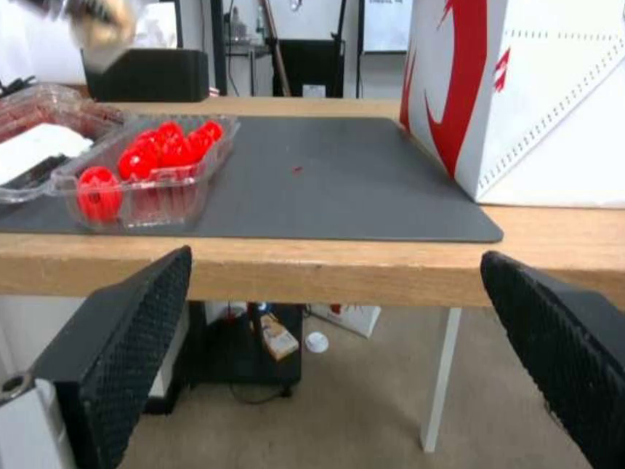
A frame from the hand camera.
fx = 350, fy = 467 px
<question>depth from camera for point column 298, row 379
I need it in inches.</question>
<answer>46.5 inches</answer>
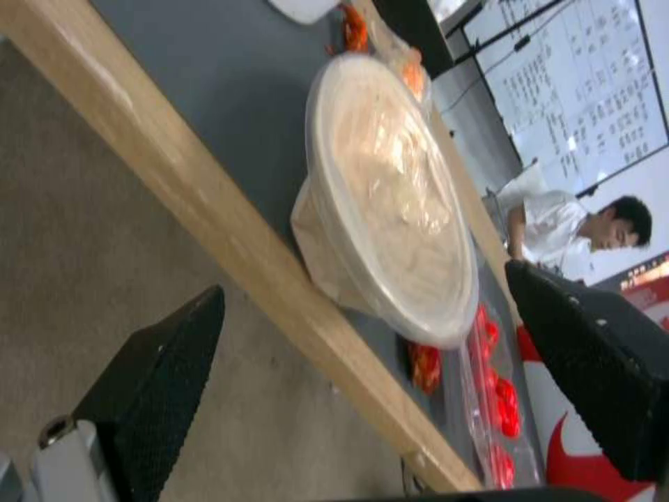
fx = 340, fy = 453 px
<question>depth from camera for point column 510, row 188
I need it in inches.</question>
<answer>79.5 inches</answer>
